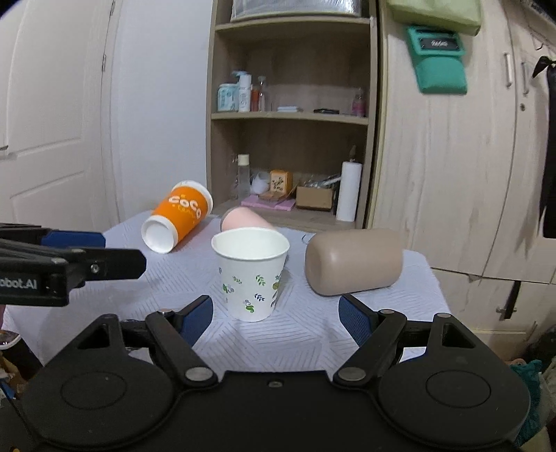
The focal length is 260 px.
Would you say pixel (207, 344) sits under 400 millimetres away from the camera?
Yes.
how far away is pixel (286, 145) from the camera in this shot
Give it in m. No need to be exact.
Around 0.92 metres.
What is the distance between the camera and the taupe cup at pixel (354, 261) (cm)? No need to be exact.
Maybe 27 centimetres.
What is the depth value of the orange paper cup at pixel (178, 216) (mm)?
It's roughly 371 millimetres from the lens.
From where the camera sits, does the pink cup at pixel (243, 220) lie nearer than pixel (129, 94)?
Yes.
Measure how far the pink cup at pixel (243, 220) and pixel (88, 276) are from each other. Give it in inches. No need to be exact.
Straight line: 10 inches.
